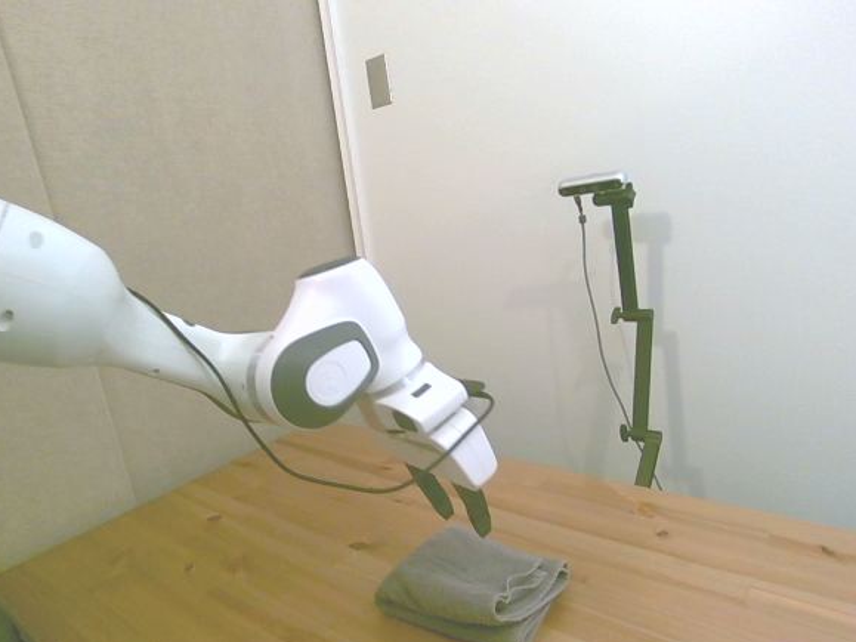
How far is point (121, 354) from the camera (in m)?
0.507
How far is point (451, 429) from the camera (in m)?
0.565
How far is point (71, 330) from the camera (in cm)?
40.1
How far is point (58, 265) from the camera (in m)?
0.388
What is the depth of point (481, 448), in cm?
57.6
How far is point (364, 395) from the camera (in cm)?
59.8
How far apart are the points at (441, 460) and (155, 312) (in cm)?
31.3
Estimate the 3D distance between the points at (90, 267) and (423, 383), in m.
0.311
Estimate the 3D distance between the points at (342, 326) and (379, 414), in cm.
11.4
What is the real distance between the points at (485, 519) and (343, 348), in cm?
27.8
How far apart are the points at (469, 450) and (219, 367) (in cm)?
26.1
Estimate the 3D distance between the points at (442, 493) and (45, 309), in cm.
47.9
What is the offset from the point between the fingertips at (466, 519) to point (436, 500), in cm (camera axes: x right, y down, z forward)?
-3.5, -2.0, 1.3
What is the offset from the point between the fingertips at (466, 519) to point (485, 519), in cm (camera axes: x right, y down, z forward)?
1.8, -1.0, -3.6
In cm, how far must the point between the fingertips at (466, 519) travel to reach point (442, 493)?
4.2
